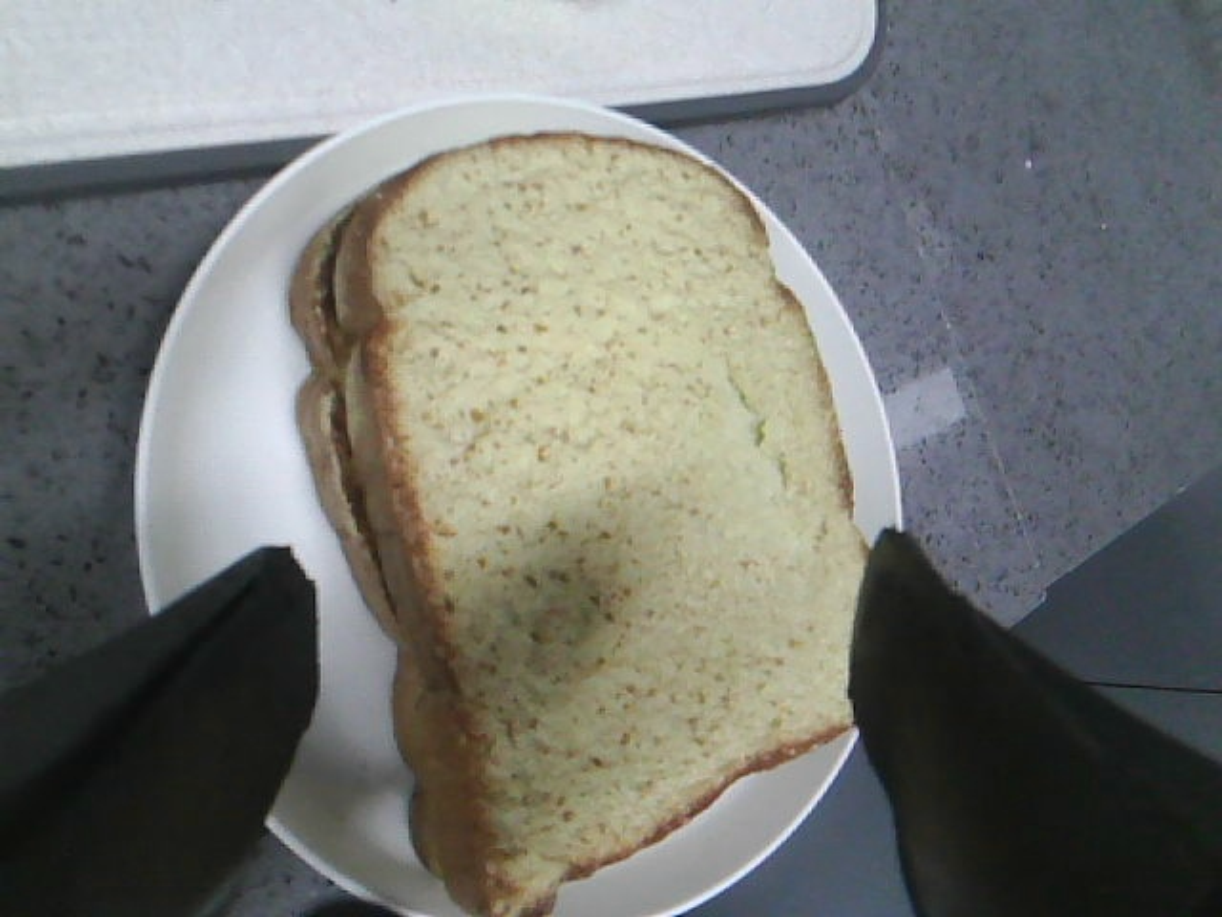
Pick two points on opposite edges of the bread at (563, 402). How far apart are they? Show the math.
Real size ~ 13.6 cm
Endpoints: (493, 142), (678, 826)
Size in pixels = sqrt((678 - 493)**2 + (826 - 142)**2) = 709 px
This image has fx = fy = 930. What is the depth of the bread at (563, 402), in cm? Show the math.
Distance = focal length * real size / size in pixels = 930 * 13.6 / 709 = 17.8 cm
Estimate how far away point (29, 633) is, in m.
0.17
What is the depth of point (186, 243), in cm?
19.4
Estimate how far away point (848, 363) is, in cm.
25.6
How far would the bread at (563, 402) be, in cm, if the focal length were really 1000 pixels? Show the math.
Distance = focal length * real size / size in pixels = 1000 * 13.6 / 709 = 19.2 cm
